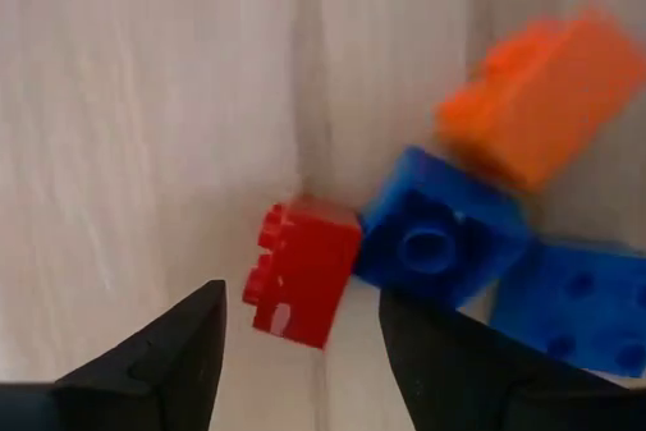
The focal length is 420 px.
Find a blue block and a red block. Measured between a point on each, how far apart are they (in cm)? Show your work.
Blue block: at (447, 235), depth ≈ 9.7 cm
Red block: at (310, 229), depth ≈ 9.5 cm
Offset across the image ≈ 3.3 cm
Depth offset = 9.7 − 9.5 = 0.2 cm
Distance = √(offset across the image² + depth offset²) = √(3.3² + 0.2²) = 3.3 cm
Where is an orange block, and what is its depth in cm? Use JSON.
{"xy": [560, 77], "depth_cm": 9.3}
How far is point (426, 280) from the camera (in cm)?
10.3
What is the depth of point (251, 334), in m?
0.146
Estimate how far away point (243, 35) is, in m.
0.124
